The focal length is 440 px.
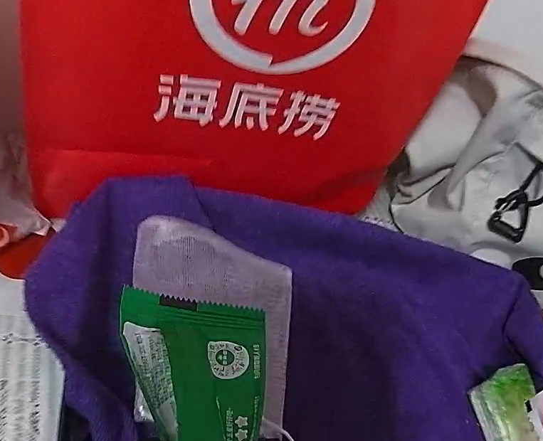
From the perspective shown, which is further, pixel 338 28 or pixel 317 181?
pixel 317 181

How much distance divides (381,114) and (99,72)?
0.16m

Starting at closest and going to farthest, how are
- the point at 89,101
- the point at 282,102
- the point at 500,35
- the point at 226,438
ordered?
1. the point at 226,438
2. the point at 89,101
3. the point at 282,102
4. the point at 500,35

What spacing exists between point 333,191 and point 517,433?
19.7cm

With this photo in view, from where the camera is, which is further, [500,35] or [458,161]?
[500,35]

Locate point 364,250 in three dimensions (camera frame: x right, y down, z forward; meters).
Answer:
(0.061, 0.018, 0.285)

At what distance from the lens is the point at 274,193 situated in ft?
0.91

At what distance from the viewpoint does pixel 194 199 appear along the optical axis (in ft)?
0.79

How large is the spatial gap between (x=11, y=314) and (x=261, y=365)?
0.466 ft

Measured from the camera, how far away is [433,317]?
0.29 meters

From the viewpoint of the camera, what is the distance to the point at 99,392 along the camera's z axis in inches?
6.06

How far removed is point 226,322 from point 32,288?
89 mm

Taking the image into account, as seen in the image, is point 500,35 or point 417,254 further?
point 500,35

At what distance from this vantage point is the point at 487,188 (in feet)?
0.97

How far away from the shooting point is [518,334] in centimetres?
30.0

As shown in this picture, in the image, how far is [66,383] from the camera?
0.15 metres

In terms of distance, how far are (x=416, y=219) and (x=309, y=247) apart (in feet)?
0.38

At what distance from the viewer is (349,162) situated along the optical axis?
275 millimetres

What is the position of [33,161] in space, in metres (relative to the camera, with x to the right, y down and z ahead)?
(-0.130, -0.040, 0.220)

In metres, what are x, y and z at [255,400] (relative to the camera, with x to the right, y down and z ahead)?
(-0.004, 0.056, 0.128)

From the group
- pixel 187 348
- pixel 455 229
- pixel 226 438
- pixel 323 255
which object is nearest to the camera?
pixel 226 438

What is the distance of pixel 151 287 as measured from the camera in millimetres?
203

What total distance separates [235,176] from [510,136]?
195mm
